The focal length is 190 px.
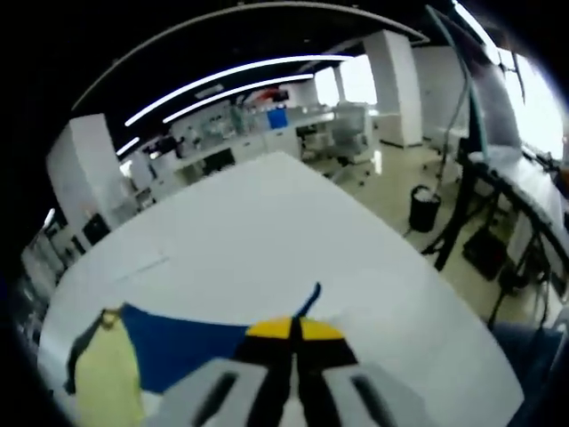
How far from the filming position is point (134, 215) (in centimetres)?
217.2

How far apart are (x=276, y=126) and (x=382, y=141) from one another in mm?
2422

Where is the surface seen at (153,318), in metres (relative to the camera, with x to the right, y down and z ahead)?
(-0.252, 0.159, 0.241)

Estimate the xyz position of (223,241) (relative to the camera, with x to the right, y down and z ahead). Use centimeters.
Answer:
(-14.8, 2.2, 38.4)

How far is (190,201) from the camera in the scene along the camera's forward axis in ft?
2.192

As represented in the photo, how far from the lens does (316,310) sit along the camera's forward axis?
0.217m

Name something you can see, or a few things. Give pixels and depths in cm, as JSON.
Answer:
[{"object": "blue sleeve", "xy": [178, 351], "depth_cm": 19.0}]

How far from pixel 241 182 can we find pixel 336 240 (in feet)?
1.577

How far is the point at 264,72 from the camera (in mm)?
4655

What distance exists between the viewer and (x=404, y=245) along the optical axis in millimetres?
257

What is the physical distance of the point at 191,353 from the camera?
188 millimetres

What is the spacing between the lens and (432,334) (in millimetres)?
143

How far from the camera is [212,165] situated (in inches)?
114.86

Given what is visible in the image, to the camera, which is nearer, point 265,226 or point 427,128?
point 265,226

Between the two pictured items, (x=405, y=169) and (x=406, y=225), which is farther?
(x=405, y=169)

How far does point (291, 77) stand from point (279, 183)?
268.93 inches

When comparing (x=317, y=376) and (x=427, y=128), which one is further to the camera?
(x=427, y=128)

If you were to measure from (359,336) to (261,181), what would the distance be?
0.561m
